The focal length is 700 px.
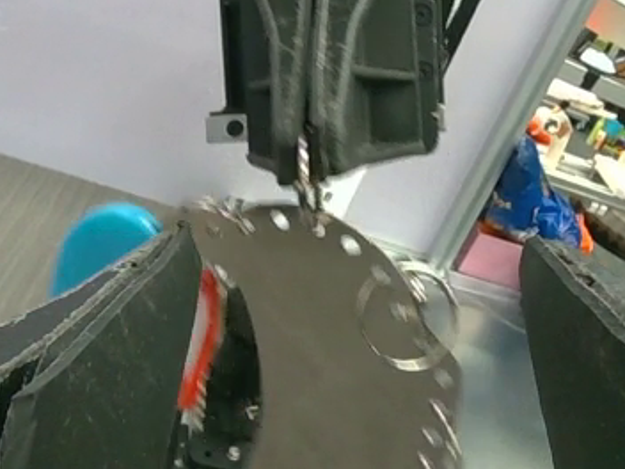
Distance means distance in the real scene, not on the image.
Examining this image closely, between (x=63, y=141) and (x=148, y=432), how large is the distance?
79.6 cm

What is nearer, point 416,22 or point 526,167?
point 416,22

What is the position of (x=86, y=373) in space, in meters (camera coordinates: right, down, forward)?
(-0.029, 0.018, 0.095)

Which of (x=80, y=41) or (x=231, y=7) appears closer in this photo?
(x=231, y=7)

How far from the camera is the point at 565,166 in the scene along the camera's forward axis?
142.2 centimetres

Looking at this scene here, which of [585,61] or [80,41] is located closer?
[80,41]

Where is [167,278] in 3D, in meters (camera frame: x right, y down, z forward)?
(-0.026, 0.008, 0.131)

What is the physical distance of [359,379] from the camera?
160 millimetres

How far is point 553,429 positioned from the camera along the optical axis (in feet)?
0.414

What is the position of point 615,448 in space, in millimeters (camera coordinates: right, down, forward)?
(42, 29, 95)

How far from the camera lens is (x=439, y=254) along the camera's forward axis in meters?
0.948

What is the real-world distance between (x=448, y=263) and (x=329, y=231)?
0.821 m

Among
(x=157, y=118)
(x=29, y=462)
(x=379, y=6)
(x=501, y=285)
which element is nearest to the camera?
(x=29, y=462)

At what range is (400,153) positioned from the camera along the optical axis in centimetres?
20.5

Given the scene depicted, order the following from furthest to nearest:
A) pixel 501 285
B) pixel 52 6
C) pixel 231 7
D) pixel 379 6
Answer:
pixel 501 285 > pixel 52 6 > pixel 231 7 > pixel 379 6

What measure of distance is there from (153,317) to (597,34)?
38.30 inches

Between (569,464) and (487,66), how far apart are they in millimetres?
749

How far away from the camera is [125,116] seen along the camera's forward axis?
840 millimetres

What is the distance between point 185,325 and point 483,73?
0.736 m

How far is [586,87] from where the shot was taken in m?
0.911

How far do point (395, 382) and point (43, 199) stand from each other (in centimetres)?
71.2

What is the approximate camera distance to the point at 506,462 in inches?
27.68

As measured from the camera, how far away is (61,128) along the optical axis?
0.847 meters
